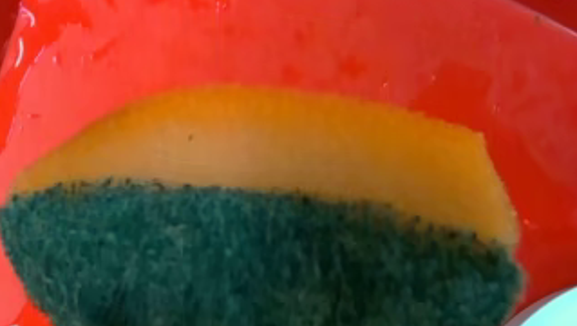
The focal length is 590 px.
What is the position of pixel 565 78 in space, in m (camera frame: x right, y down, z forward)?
(0.125, -0.037, 0.283)

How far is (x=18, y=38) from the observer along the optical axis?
7.99 inches

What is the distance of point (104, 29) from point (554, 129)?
0.663ft

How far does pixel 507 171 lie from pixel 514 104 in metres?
0.030

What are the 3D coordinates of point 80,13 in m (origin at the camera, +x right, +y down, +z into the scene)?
(-0.074, -0.053, 0.210)

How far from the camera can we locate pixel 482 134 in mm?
267

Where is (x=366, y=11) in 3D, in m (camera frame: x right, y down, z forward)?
(0.031, -0.060, 0.249)

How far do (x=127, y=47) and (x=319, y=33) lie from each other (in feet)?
0.248

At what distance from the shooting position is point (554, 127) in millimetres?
280

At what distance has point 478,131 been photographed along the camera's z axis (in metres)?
0.267

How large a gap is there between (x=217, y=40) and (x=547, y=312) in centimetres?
18.8

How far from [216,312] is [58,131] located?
0.163m

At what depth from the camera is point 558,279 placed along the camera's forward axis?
28.1 cm

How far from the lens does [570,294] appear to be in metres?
0.269

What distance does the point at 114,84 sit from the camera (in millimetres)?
214

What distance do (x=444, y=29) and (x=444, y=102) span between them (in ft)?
0.099

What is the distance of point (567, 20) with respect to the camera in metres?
0.280

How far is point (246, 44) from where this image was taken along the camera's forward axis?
9.10 inches
